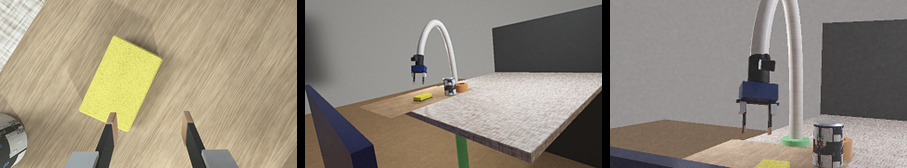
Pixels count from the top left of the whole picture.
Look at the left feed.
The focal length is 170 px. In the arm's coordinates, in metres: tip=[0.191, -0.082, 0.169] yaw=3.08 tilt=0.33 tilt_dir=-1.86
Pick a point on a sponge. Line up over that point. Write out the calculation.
Sponge: at (121, 82)
Where the gripper would land: (144, 104)
Error right in the image ~ -0.028 m
Error up in the image ~ 0.032 m
Image right, in the arm's axes = (cos(yaw), sin(yaw)) = (cos(3.08), sin(3.08)) = (-0.998, 0.062)
Image up, in the arm's axes = (-sin(yaw), cos(yaw)) = (-0.062, -0.998)
Move = error right * image right + error up * image up = -0.028 * (-0.998, 0.062) + 0.032 * (-0.062, -0.998) = (0.026, -0.034) m
New position = tip + move = (0.191, -0.082) + (0.026, -0.034) = (0.217, -0.116) m
Length of the move = sqrt(0.026**2 + (-0.034)**2) = 0.043 m
Lined up before moving (within 0.02 m)? 0.043 >= 0.02, so no
